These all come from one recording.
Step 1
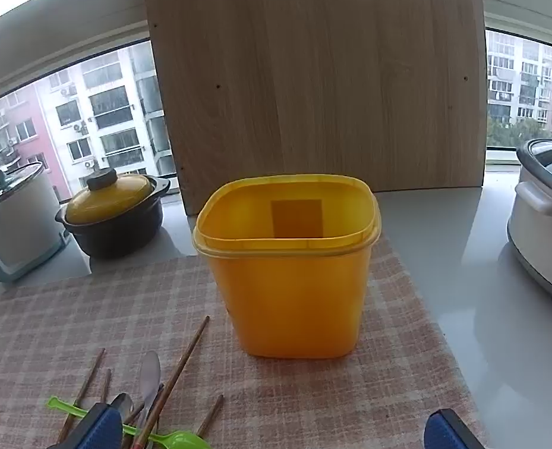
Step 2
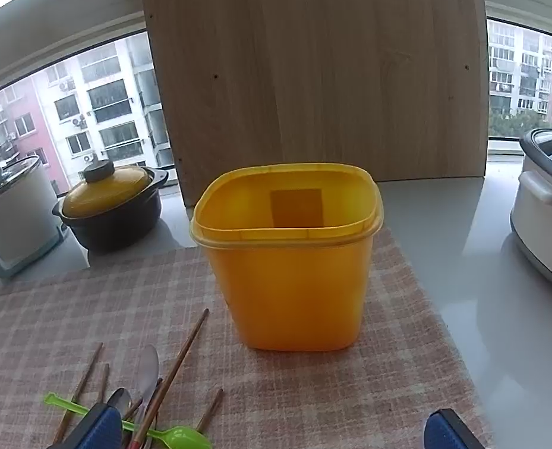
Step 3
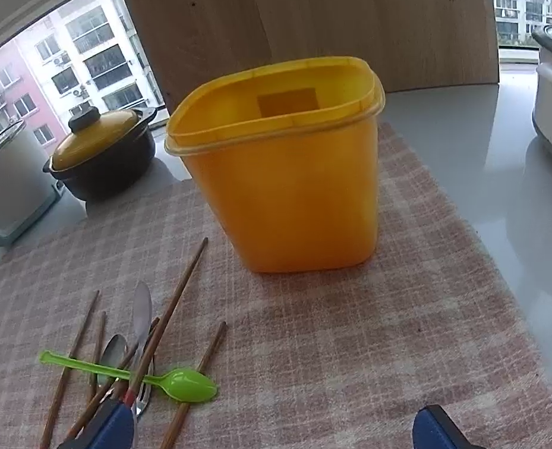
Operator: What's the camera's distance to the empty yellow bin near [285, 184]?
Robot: roughly 24.4 cm
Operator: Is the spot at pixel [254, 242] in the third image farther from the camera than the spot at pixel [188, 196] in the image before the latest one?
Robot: no
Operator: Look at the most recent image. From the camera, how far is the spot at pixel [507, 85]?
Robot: roughly 55.7 cm
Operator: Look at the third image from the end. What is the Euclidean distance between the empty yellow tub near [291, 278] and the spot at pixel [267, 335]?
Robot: roughly 7.4 cm
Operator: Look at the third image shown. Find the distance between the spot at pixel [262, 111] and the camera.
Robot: roughly 32.2 cm
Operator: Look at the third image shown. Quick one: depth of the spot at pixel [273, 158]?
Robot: roughly 23.0 cm
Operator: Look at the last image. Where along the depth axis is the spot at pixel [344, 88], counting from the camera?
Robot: roughly 28.9 cm
